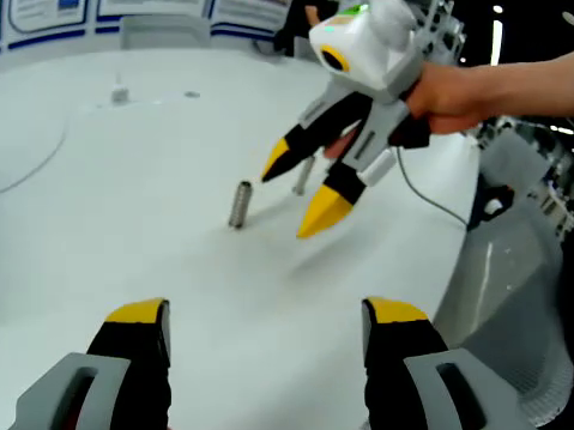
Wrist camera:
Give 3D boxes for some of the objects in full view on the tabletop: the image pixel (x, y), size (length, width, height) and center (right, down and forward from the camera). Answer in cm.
- metal spring: [242, 198], [1.5, 0.6, 5.7], [-4.7, -0.5, 24.8] cm

